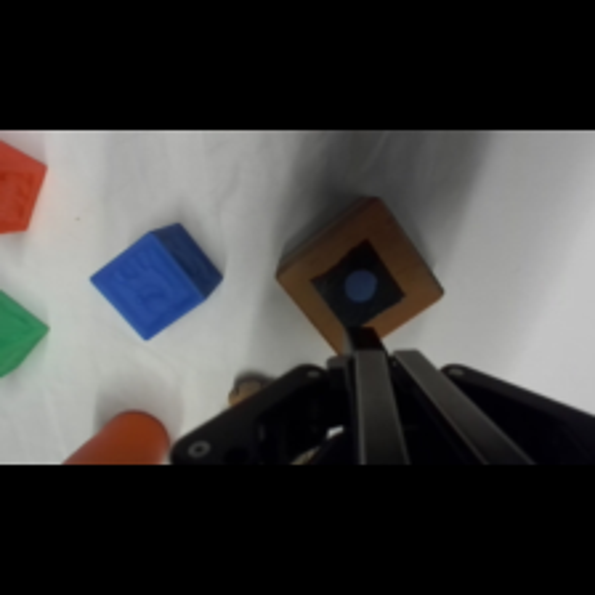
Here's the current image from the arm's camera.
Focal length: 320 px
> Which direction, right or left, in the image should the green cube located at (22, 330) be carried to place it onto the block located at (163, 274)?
Right.
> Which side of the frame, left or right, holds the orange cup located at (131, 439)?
Left.
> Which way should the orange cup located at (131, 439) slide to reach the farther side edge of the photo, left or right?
Right.
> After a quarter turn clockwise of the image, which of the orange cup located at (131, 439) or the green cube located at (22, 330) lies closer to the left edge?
The orange cup.
